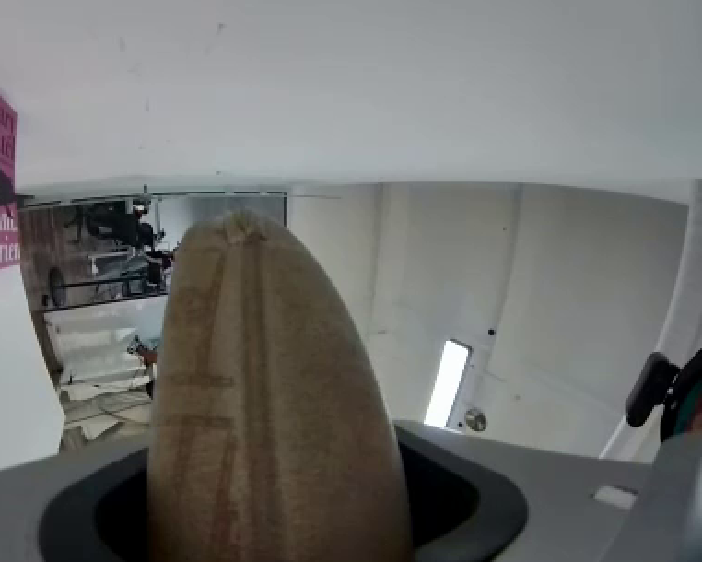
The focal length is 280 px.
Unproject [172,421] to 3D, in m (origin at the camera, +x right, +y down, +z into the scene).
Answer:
(-0.044, 0.036, 0.056)

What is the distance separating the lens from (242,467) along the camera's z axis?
0.183 ft

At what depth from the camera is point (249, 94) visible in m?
0.428

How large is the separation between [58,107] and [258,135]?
522mm

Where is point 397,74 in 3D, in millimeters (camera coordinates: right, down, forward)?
(83, -313, 379)

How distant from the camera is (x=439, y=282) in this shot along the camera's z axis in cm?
308.7

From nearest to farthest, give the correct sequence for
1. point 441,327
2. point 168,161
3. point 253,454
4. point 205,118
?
point 253,454 < point 205,118 < point 168,161 < point 441,327

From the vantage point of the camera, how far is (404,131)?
71.2 centimetres

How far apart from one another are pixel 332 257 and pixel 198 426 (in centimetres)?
341.7

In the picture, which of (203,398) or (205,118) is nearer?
(203,398)

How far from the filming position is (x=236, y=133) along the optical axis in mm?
687

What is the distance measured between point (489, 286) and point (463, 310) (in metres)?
0.378

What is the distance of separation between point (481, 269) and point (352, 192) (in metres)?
1.727

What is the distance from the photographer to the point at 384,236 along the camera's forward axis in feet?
11.891

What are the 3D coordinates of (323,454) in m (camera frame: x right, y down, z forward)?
(-0.005, 0.043, 0.062)

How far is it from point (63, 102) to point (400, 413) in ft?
13.032

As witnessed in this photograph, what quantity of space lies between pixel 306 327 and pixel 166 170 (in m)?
1.574

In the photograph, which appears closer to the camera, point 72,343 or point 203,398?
point 203,398

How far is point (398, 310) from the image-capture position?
139.45 inches

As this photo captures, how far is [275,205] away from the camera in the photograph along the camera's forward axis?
3.168 meters

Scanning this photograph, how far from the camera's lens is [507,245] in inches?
97.77

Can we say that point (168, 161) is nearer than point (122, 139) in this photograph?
No

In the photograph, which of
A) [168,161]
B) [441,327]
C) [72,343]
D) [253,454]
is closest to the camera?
[253,454]
